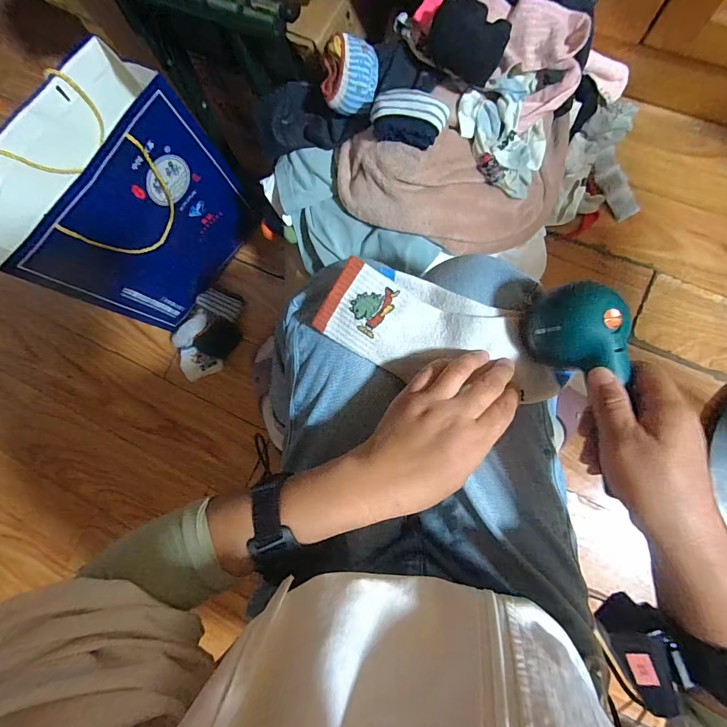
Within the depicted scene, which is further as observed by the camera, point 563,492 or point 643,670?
point 563,492

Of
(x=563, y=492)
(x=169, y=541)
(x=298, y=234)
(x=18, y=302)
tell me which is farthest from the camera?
(x=18, y=302)

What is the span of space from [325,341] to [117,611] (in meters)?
0.241

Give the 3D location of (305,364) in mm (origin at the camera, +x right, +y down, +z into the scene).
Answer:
(-56, 1, 366)

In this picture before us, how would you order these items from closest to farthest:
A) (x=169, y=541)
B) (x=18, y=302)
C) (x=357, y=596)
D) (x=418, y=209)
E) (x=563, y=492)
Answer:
(x=357, y=596) → (x=169, y=541) → (x=563, y=492) → (x=418, y=209) → (x=18, y=302)

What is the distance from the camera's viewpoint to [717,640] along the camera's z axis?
21.8 centimetres

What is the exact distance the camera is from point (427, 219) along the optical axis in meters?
0.489

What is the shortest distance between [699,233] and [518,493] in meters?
0.739

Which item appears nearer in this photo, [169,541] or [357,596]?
[357,596]

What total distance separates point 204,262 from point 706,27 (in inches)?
36.98

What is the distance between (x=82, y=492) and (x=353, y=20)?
0.963 m

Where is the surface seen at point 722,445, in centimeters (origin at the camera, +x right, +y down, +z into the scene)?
(61.6, 14.1, 65.0)

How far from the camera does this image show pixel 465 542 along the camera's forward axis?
364 mm

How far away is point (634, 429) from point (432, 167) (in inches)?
14.85

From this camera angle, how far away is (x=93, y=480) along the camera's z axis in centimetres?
78.0

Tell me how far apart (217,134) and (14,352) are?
2.188ft

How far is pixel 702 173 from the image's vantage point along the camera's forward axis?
2.440ft

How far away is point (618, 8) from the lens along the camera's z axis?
64.6cm

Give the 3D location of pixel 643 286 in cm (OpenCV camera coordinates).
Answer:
(53.1, -14.6, 71.9)

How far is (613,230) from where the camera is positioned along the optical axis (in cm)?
74.1

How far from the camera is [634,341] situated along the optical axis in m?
0.715

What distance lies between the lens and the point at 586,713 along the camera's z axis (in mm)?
195

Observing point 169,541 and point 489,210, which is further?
point 489,210
